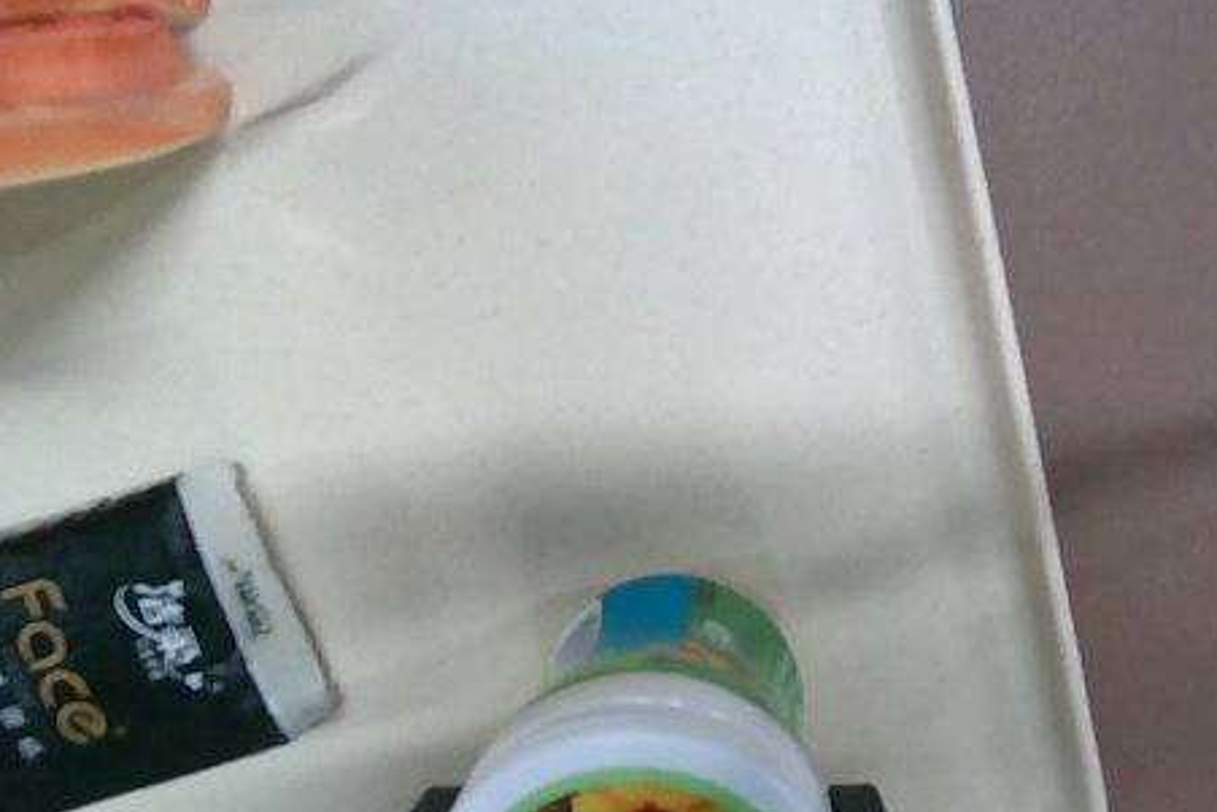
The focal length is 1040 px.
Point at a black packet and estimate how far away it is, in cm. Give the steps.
Pixel: (74, 654)
Opposite edges: (40, 523), (129, 792)
Size in pixels = √((129 − 40)² + (792 − 523)²) = 283 px
Physical size ≈ 5.3 cm
Distance from the camera = focal length × physical size ÷ size in pixels = 1040 × 5.3 ÷ 283 = 19.5 cm
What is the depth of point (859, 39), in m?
0.192
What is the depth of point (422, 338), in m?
0.204
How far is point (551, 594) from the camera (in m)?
0.213
